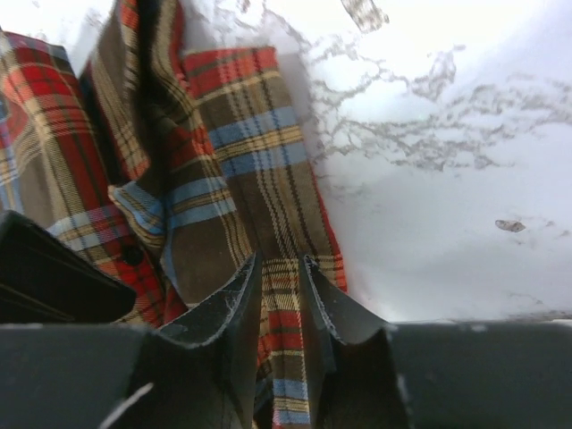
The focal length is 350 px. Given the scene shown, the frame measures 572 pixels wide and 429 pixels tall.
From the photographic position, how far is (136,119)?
0.163m

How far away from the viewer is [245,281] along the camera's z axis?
110mm

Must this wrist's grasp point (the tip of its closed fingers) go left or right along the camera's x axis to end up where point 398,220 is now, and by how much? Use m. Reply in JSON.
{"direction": "right", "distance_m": 0.043}

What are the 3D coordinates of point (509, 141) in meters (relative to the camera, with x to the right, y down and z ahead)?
(0.064, -0.021, 0.099)

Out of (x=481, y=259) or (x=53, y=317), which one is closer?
(x=481, y=259)

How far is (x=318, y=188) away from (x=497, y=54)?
0.242ft

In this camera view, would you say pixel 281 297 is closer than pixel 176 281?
Yes

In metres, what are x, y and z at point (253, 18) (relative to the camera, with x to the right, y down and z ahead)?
(-0.013, -0.080, 0.141)

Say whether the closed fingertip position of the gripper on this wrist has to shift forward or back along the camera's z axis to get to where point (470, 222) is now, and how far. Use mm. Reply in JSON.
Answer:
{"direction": "back", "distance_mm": 38}

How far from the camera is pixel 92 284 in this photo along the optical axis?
163 millimetres

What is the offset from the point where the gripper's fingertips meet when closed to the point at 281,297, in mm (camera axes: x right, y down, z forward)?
(1, 16, 6)

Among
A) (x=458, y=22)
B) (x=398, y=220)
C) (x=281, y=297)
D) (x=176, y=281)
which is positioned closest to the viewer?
(x=458, y=22)

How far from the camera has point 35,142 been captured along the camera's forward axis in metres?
0.203

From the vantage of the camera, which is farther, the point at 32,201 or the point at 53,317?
the point at 32,201

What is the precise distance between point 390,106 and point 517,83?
3.6cm

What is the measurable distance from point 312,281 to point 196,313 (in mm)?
38

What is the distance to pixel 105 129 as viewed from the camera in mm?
210

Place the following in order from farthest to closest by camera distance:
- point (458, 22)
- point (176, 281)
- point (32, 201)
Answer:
point (32, 201), point (176, 281), point (458, 22)

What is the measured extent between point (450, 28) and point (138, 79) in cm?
13.0

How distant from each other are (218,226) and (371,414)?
0.142 meters

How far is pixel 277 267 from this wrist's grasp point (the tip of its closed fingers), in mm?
4

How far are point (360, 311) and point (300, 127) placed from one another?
0.082 m

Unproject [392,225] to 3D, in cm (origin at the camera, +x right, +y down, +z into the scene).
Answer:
(4.0, 0.4, 12.8)

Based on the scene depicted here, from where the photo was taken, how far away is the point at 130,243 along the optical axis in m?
0.201

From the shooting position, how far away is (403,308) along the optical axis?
135 millimetres

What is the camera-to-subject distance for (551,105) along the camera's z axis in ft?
0.298

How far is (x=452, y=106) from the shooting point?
105 mm
